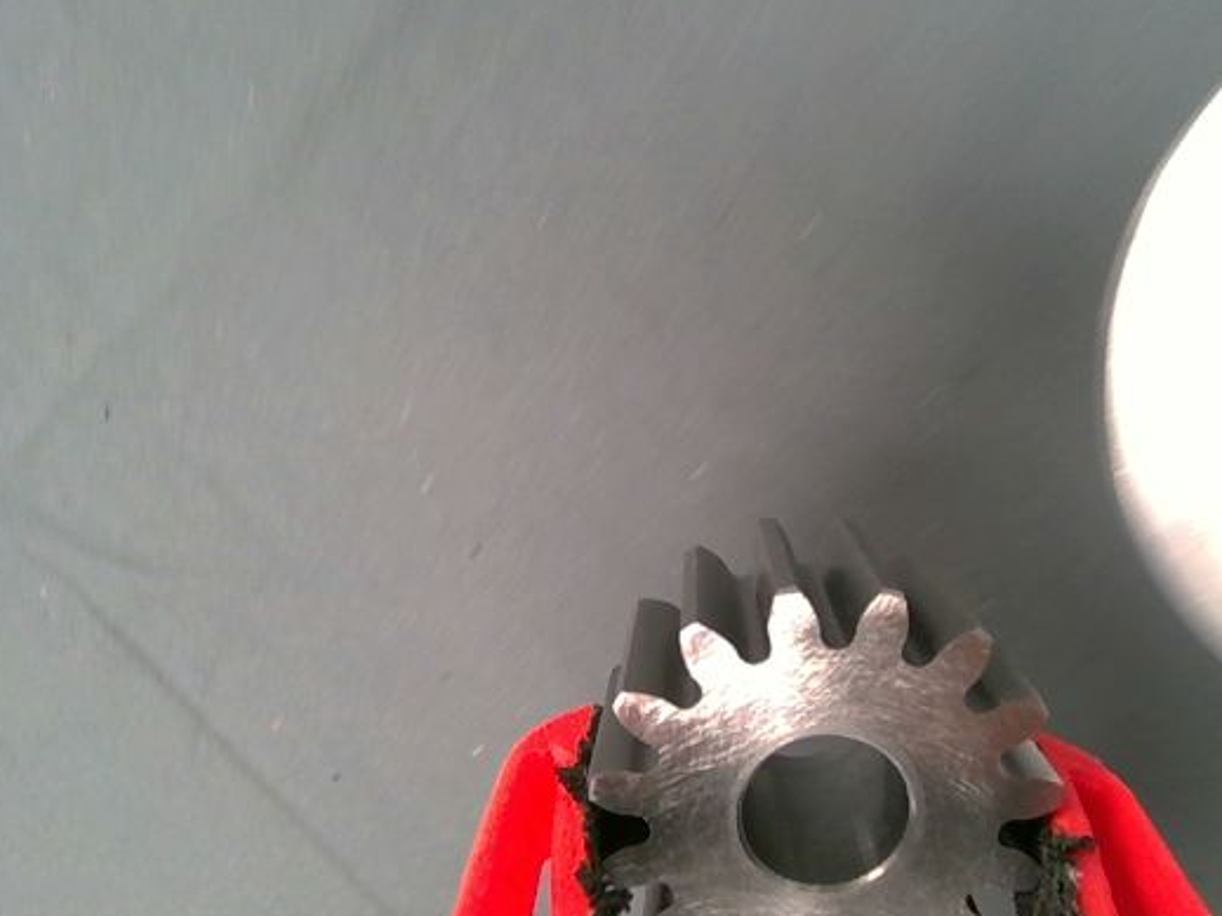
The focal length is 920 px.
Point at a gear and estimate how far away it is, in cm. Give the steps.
Location: (844, 858)
Endpoints: (630, 649), (974, 905)
Span in pixels = sqrt((974 - 630)^2 + (905 - 649)^2) = 429 px
Actual span ≈ 3.8 cm
Depth = focal length * actual span / span in pixels = 920 * 3.8 / 429 = 8.1 cm
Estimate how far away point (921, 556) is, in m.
0.16
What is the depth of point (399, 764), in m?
0.19
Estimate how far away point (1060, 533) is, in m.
0.16
